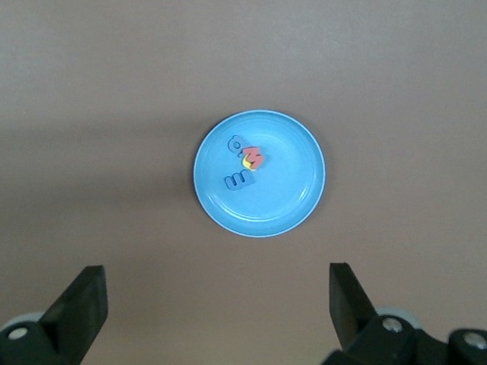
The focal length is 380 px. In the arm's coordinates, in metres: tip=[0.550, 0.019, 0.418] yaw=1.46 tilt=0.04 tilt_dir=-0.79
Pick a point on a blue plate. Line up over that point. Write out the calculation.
Blue plate: at (259, 173)
Spot straight below the gripper: (240, 130)
Offset right in the picture ~ 0.029 m
Offset up in the picture ~ -0.068 m
Picture right, in the arm's axes = (cos(yaw), sin(yaw)) = (cos(1.46), sin(1.46)) = (0.111, 0.994)
Picture up, in the arm's axes = (-sin(yaw), cos(yaw)) = (-0.994, 0.111)
Move = offset right * picture right + offset up * picture up = 0.029 * (0.111, 0.994) + (-0.068) * (-0.994, 0.111) = (0.071, 0.021) m
New position = tip + move = (0.550, 0.019) + (0.071, 0.021) = (0.621, 0.040) m
Length of the move = sqrt(0.071**2 + 0.021**2) = 0.074 m
Lined up before the move (within 0.02 m)? 0.074 >= 0.02, so no
